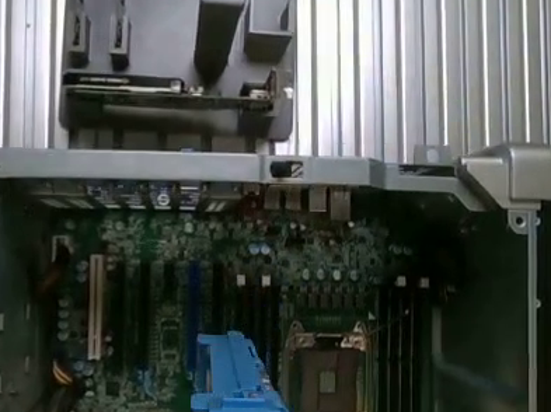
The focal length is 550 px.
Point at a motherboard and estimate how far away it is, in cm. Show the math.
Position in the image: (321, 290)
Edge pixels: (53, 357), (426, 362)
Span in the image = √((426 - 53)² + (362 - 357)²) = 373 px
Real span ≈ 31.6 cm
Distance from the camera = focal length × real span / span in the image = 550 × 31.6 / 373 = 46.6 cm
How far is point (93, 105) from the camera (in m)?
0.452
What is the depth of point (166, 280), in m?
0.467
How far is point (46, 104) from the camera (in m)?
0.486
